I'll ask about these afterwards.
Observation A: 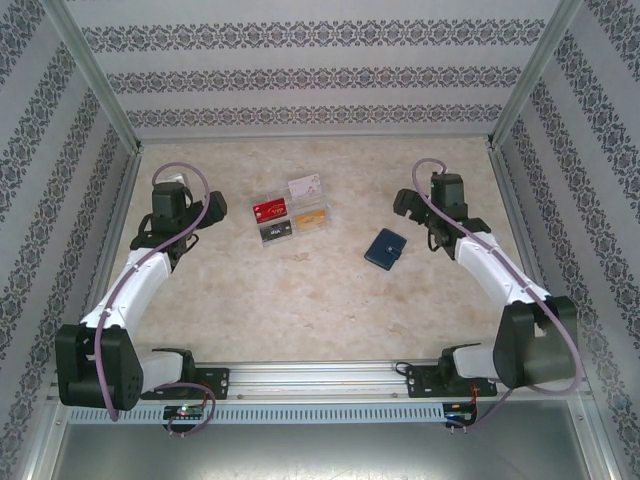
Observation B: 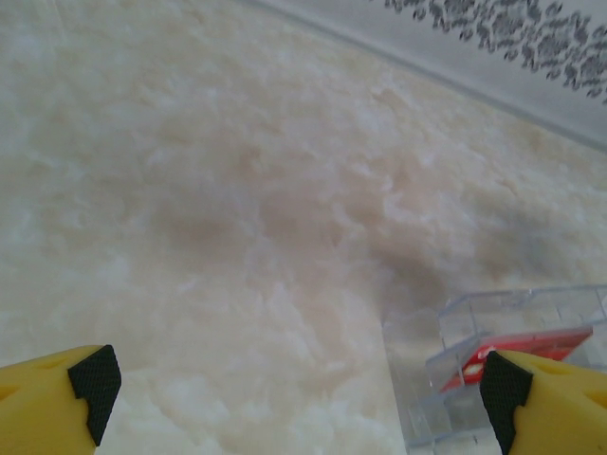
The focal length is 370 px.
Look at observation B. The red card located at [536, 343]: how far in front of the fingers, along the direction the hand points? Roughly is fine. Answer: 9 centimetres
